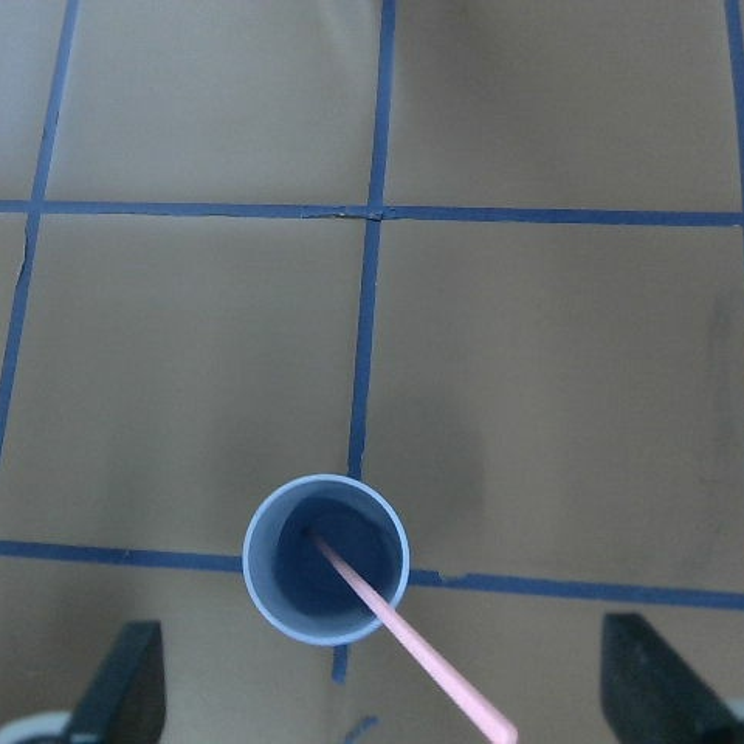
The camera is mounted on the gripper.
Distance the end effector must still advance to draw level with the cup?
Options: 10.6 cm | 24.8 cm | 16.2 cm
24.8 cm
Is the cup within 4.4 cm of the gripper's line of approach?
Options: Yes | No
No
